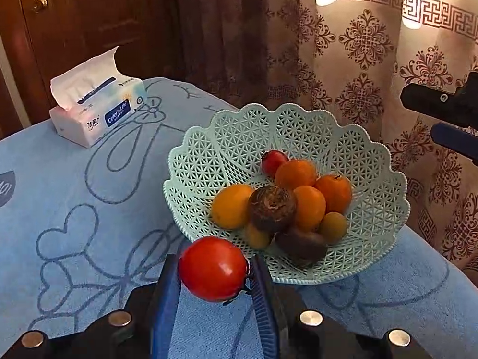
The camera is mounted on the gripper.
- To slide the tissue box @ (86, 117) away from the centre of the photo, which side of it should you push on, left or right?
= right
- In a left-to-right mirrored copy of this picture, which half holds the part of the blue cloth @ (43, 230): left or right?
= right
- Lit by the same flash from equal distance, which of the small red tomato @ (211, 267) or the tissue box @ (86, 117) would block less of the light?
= the small red tomato
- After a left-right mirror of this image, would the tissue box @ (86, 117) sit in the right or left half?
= right
